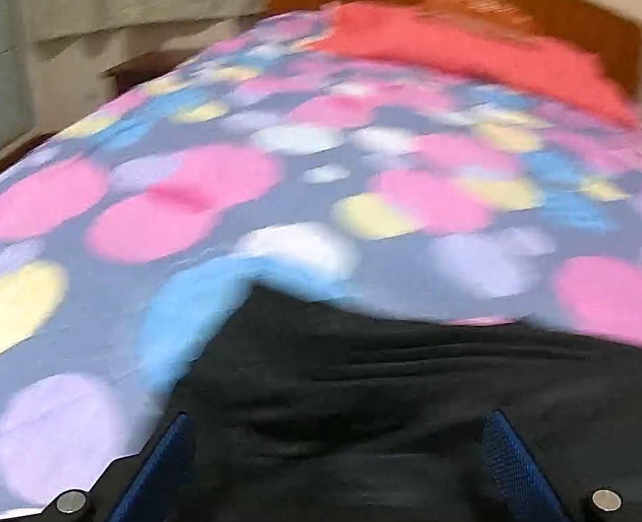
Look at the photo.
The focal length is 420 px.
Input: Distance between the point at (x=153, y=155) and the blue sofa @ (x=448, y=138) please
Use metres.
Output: I don't see the blue sofa anywhere in the frame.
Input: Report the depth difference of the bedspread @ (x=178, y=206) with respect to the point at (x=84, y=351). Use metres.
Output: Something like 0.15 m.
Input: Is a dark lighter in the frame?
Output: nope
